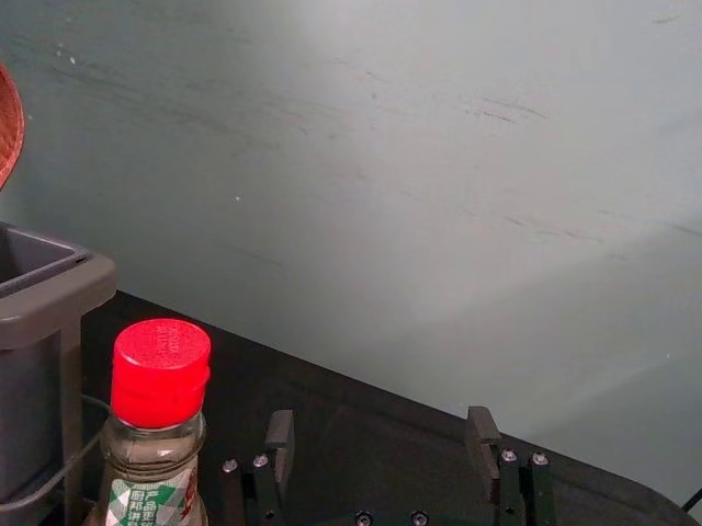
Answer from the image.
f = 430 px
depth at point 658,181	554 mm
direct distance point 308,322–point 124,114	460 mm
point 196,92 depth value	660 mm
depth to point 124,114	701 mm
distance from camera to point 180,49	645 mm
